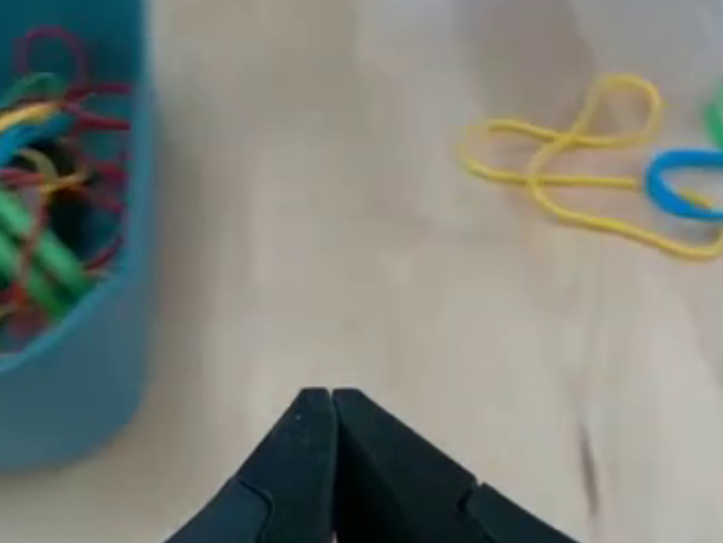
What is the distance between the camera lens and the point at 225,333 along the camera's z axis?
0.794 feet

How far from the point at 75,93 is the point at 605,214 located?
0.721 feet

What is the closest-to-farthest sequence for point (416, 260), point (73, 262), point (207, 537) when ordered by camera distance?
point (207, 537)
point (73, 262)
point (416, 260)

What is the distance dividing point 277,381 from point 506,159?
12.6cm

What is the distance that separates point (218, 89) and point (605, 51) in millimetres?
164

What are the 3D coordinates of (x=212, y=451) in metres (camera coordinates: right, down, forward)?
(-0.047, 0.056, 0.216)

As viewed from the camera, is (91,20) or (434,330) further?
(91,20)

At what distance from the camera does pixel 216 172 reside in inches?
11.26

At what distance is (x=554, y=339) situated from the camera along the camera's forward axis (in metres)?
0.239

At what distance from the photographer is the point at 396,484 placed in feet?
0.244

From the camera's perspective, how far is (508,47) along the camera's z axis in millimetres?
324

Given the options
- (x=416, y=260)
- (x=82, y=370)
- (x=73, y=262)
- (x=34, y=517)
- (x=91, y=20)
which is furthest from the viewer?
(x=91, y=20)

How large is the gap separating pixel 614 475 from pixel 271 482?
16.6 cm

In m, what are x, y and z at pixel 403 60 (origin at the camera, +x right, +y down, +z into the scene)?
(0.017, -0.092, 0.323)

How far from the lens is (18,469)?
0.211 metres

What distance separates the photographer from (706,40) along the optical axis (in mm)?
321

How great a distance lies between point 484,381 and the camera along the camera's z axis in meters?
0.231

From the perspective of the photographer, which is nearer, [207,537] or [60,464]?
[207,537]

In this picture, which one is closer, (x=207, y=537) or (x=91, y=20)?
(x=207, y=537)

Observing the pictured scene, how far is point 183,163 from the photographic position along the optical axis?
0.290m

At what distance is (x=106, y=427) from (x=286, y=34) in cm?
21.1

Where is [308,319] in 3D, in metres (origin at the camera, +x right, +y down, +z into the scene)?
(-0.019, 0.017, 0.245)

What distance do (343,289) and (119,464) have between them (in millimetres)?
96
